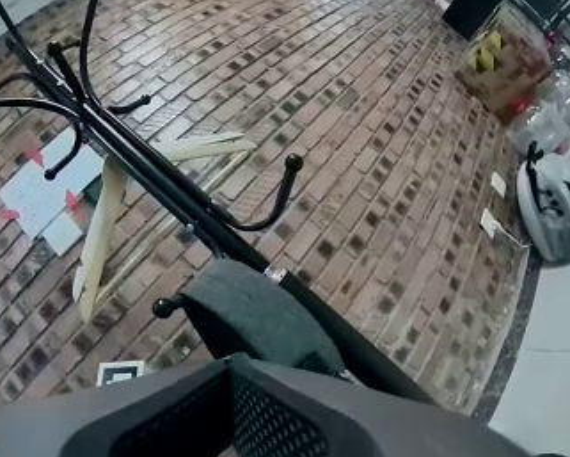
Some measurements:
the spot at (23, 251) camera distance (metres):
0.490
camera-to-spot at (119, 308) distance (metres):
0.538
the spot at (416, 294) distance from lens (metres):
0.776
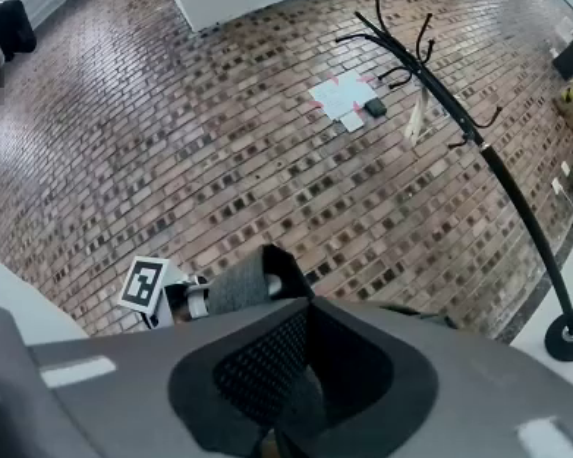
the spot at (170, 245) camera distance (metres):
0.953
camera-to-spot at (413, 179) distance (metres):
0.876
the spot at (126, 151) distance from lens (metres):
1.010
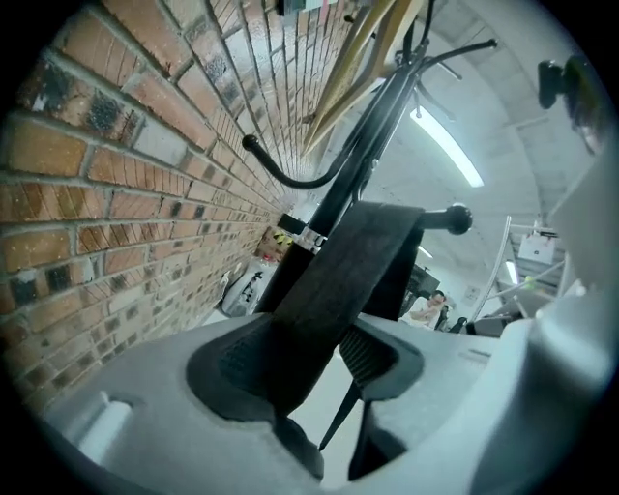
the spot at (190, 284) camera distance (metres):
0.525
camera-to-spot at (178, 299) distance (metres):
0.465
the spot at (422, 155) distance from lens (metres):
1.718
